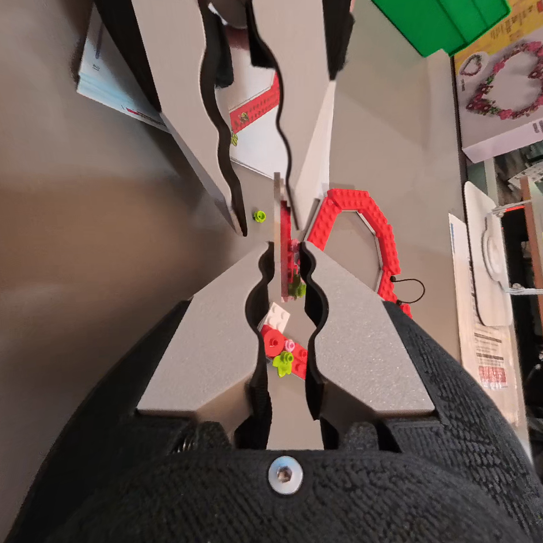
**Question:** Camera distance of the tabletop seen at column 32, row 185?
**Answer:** Roughly 127 mm from the viewpoint.

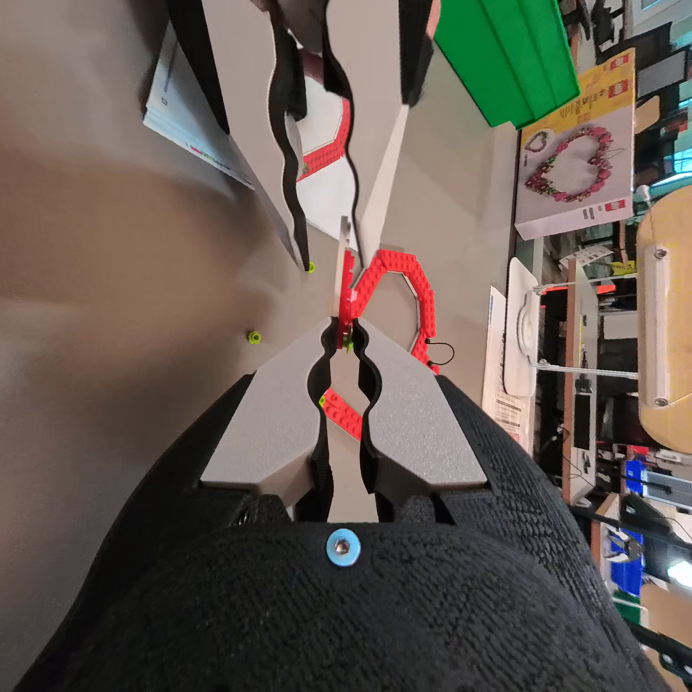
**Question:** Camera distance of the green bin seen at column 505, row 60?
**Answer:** Roughly 327 mm from the viewpoint.

